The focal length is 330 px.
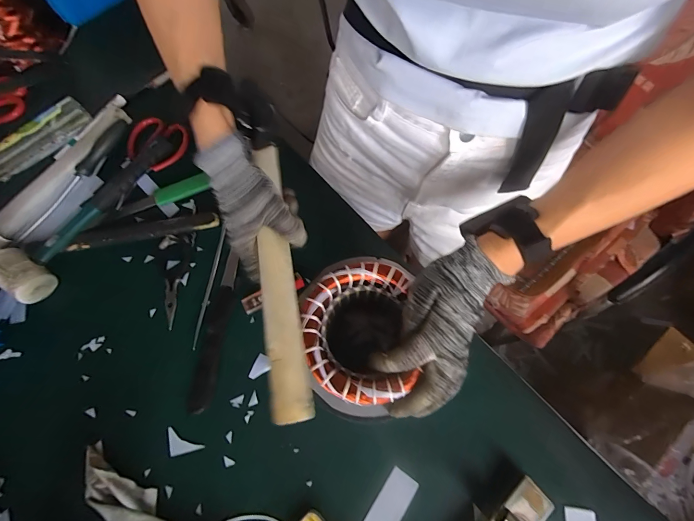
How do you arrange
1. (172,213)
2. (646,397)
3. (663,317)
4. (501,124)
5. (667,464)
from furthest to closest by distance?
1. (663,317)
2. (646,397)
3. (667,464)
4. (172,213)
5. (501,124)

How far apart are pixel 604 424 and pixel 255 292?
78.5cm

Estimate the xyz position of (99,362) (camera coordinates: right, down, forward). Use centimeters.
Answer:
(-32.3, 13.2, 42.9)

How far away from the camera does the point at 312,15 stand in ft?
6.217

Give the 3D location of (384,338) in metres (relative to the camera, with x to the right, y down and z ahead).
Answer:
(0.047, 0.098, 0.414)

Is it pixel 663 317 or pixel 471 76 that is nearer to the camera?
pixel 471 76

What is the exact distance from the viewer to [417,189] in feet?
1.340

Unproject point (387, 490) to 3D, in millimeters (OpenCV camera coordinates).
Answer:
(46, 267, 381)

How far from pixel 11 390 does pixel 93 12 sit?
0.646 metres

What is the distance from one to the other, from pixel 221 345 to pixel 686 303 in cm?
132.5

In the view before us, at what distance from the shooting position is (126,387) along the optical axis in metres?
0.418

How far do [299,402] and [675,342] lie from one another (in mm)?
1028

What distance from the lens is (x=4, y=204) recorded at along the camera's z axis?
0.476m

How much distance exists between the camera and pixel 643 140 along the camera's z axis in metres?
0.246

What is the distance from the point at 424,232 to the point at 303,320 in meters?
0.286

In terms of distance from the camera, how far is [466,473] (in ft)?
1.259

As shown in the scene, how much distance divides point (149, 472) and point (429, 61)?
1.724 ft

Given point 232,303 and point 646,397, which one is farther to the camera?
point 646,397

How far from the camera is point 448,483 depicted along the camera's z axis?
382 millimetres

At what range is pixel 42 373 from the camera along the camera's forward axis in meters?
0.421

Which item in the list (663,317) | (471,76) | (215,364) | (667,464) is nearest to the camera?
(471,76)

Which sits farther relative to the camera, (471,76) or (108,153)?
(108,153)

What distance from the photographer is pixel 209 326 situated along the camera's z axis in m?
0.436
